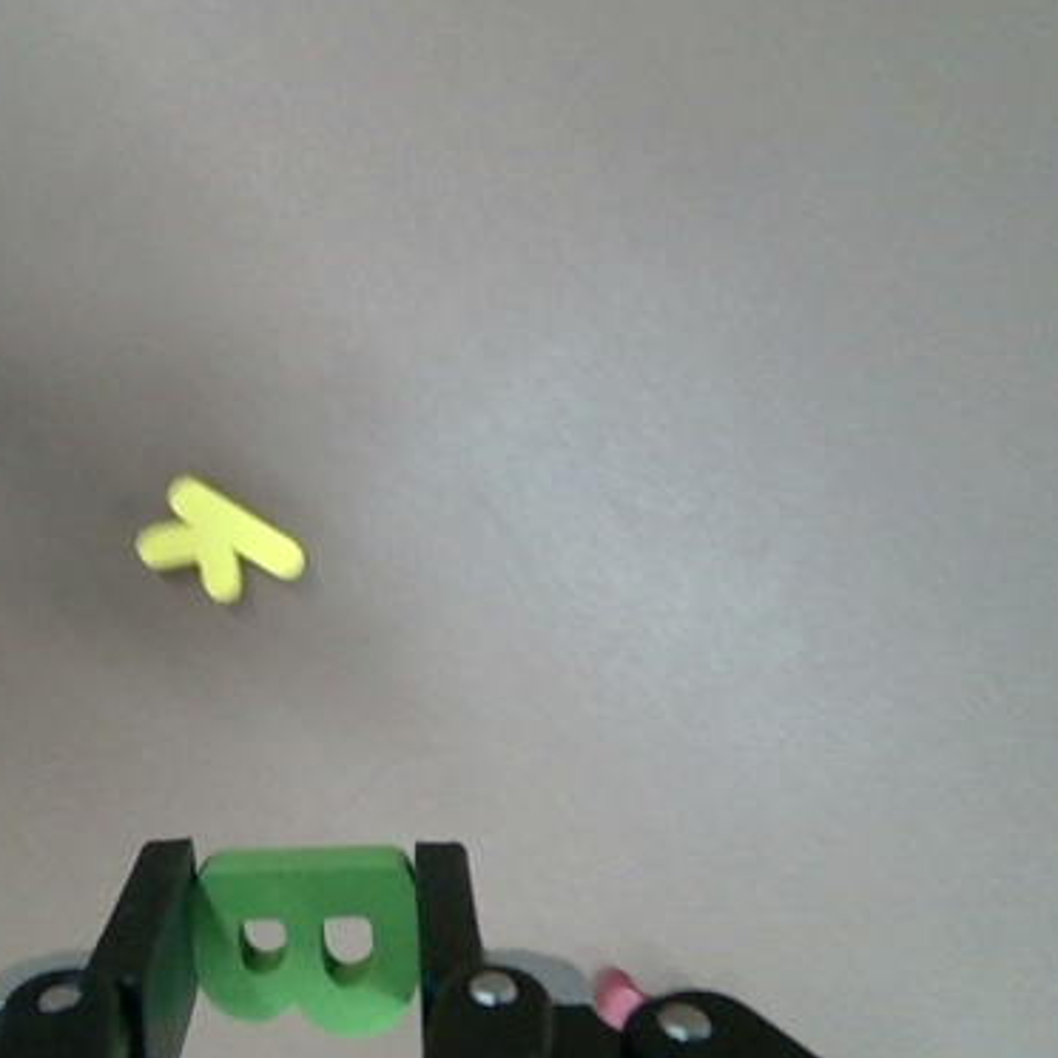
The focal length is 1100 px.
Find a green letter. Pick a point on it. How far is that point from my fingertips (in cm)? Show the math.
Where the fingertips would meet: at (303, 897), depth ≈ 16.4 cm
Green letter: at (297, 937), depth ≈ 14.2 cm
Ahead = object depth - fingertip depth = 14.2 - 16.4 = -2.2 cm
Right of the fingertips ≈ 0.1 cm
Down from the fingertips ≈ -0.3 cm
Total distance = √(ahead² + right² + down²) = √((-2.2)² + 0.1² + (-0.3)²) = 2.2 cm
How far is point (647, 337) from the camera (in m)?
0.260
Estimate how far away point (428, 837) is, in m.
0.269
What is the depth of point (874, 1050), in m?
0.280
